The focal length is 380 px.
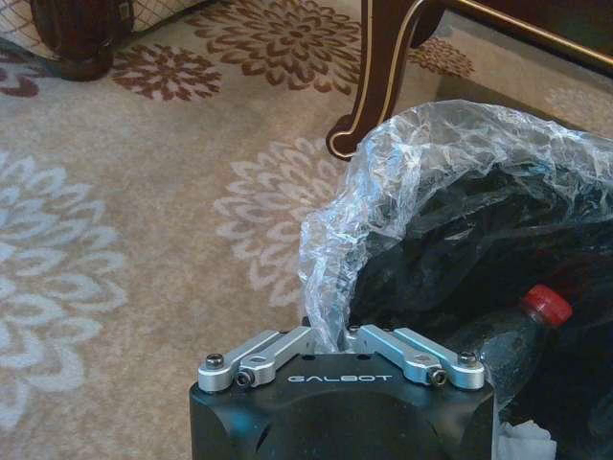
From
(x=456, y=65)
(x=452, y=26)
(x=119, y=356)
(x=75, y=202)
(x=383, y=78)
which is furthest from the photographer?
(x=452, y=26)

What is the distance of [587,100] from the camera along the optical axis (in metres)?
1.320

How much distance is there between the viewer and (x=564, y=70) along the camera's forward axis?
1.475 m

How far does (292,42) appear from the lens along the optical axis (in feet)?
3.390

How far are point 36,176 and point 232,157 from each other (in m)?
0.297

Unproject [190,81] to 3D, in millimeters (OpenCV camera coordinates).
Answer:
(-253, -324, 797)

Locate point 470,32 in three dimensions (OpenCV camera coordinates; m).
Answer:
(0.639, -0.804, 1.486)

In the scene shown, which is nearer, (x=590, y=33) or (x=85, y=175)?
(x=590, y=33)

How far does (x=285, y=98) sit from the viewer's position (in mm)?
847

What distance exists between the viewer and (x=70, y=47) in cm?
64.1

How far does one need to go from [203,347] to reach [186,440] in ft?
0.331

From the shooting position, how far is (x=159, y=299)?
478 mm

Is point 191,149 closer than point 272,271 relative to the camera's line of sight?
No

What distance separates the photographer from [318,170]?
716 millimetres

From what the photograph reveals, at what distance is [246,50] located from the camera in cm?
94.4

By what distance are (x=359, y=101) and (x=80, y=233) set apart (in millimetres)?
490

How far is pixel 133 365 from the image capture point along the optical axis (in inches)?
16.58

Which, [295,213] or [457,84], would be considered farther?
[457,84]

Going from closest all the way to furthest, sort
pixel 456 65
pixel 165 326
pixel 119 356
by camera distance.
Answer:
pixel 119 356 < pixel 165 326 < pixel 456 65

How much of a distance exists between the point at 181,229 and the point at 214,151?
0.617ft

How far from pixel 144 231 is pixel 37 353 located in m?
0.196

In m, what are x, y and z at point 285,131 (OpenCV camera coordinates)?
(-0.048, -0.209, 0.766)

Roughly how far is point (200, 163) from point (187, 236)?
0.162m
